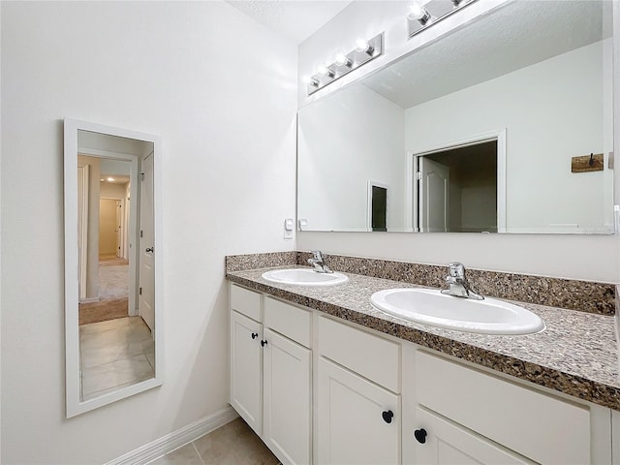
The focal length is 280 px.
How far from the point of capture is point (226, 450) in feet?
4.74

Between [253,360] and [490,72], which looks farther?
[253,360]

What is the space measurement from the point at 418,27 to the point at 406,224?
3.14 ft

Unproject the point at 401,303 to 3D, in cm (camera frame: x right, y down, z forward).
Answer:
(38, 29, 115)

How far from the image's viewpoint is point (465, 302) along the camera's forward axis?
1.06 meters

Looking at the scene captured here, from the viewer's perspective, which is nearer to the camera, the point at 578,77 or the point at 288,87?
the point at 578,77

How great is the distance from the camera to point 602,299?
89cm

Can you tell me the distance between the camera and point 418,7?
1311 mm

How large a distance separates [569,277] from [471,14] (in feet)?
3.70

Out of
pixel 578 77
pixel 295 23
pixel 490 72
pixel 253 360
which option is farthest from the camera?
pixel 295 23

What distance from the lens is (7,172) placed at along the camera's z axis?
106 centimetres

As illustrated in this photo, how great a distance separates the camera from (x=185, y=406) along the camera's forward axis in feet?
4.98

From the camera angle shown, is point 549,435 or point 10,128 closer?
point 549,435

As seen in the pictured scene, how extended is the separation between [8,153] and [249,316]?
3.88 feet

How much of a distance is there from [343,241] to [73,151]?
1.40 metres

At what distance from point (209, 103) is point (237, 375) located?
1564mm

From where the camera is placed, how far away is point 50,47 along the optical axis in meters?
1.15

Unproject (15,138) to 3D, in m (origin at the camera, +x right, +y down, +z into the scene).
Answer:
(-1.13, -0.36, 1.08)

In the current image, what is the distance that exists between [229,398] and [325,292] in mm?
1046

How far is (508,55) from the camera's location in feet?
3.65

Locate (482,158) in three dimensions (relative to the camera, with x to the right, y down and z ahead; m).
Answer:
(0.73, -0.31, 1.18)

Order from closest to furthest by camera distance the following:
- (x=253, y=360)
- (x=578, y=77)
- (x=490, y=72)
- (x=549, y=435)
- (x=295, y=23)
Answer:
1. (x=549, y=435)
2. (x=578, y=77)
3. (x=490, y=72)
4. (x=253, y=360)
5. (x=295, y=23)

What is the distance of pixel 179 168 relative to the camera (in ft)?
4.91
